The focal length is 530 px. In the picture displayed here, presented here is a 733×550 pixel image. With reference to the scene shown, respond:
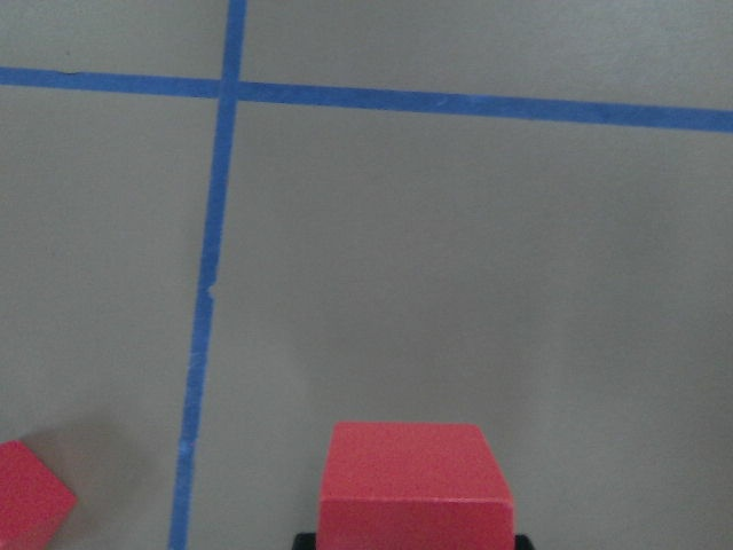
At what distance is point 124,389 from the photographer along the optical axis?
277mm

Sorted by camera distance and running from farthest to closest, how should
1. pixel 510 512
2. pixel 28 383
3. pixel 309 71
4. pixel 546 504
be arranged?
pixel 28 383 → pixel 309 71 → pixel 546 504 → pixel 510 512

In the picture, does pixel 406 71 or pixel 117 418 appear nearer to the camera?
pixel 406 71

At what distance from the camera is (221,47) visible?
272 millimetres

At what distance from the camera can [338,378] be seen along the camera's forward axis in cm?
25.9

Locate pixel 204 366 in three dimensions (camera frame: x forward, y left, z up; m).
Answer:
(0.270, 0.083, -0.048)

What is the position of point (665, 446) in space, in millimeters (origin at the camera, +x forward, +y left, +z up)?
(235, -133, -77)

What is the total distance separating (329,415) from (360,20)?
0.196 m

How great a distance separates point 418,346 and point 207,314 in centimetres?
10.9

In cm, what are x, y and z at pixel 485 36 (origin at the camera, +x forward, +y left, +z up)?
(25.1, -5.6, 11.3)

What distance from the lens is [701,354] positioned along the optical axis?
9.17 inches

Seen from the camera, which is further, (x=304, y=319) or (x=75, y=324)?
(x=75, y=324)

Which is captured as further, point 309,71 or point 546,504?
point 309,71

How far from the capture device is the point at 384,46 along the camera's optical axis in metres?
0.259

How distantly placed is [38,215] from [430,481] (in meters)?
0.263

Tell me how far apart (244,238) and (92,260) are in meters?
0.087

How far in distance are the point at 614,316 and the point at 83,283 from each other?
0.880 ft

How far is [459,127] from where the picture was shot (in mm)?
252

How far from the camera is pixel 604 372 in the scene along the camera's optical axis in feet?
0.786

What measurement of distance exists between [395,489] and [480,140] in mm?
173

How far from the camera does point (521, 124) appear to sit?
0.248 m

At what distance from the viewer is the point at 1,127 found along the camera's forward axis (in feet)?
0.965

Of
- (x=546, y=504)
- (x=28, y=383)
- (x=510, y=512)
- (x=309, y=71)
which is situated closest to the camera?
(x=510, y=512)
